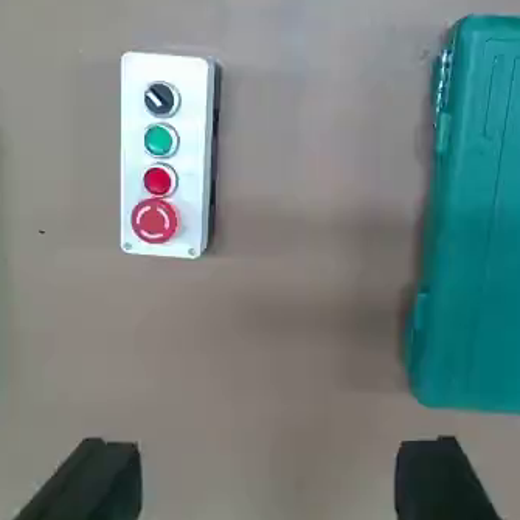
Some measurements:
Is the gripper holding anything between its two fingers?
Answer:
No, there is nothing held between the fingers.
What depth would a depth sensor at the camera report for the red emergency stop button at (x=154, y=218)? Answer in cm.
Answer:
51 centimetres, roughly.
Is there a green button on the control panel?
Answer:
Yes, the control panel has a green button.
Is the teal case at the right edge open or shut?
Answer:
Shut
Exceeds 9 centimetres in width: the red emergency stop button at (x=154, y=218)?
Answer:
no
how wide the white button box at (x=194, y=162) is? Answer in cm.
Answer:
Maybe 8 centimetres.
